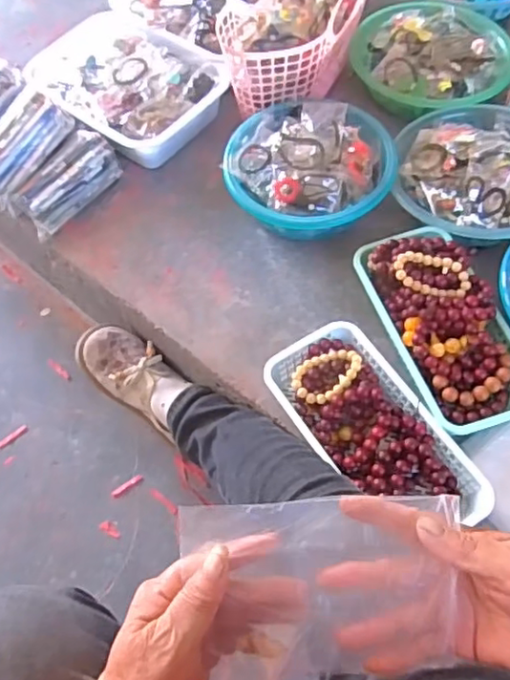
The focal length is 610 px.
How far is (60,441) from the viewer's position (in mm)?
909

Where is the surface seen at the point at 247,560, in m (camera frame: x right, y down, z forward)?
(-0.004, 0.131, 0.357)

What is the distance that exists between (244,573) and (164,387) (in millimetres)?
477

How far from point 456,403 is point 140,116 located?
0.596 m

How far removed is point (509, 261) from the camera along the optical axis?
73.4 cm

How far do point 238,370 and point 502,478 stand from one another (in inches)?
12.72

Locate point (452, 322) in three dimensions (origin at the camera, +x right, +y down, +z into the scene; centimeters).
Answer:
(22.3, -2.0, 69.9)

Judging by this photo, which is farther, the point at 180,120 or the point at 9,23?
the point at 9,23

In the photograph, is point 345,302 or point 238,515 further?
point 345,302

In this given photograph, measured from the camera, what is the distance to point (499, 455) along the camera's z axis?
0.684 m

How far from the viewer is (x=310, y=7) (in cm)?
87.7

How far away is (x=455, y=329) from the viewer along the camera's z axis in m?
0.700

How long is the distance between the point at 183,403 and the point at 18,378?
0.334 m

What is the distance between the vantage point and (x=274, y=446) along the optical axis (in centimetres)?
64.5

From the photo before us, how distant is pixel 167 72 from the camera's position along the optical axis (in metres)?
0.933

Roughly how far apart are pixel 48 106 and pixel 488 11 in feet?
2.388

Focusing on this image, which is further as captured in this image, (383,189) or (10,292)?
(10,292)

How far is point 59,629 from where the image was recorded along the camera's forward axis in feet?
1.314

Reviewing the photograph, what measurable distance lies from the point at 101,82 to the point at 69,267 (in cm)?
28.9

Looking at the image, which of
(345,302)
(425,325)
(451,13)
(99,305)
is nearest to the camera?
(425,325)

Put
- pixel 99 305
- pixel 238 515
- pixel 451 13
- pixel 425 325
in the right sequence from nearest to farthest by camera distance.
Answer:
pixel 238 515, pixel 425 325, pixel 99 305, pixel 451 13

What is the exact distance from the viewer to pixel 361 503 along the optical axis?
14.28 inches

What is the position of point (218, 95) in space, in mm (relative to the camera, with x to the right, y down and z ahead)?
(-55, -360, 916)
